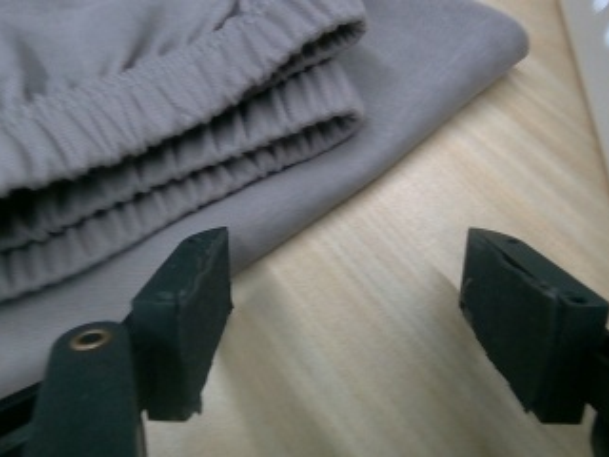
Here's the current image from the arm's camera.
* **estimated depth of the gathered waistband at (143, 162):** 107 mm
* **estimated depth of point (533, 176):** 124 mm
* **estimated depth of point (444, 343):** 104 mm
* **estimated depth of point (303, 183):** 117 mm
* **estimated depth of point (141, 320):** 65 mm
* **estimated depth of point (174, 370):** 66 mm
